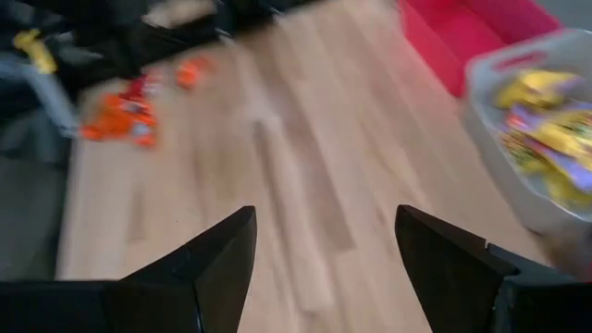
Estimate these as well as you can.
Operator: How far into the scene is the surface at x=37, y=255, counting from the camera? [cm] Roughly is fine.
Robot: 44 cm.
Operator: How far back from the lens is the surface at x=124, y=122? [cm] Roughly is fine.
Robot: That's 50 cm.
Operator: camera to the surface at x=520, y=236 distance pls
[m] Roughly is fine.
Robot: Around 0.32 m.
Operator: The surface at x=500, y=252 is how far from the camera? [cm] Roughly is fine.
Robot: Depth: 7 cm.
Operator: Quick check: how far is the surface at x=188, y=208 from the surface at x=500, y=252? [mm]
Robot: Close to 407 mm.
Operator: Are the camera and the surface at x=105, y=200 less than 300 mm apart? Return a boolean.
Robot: False
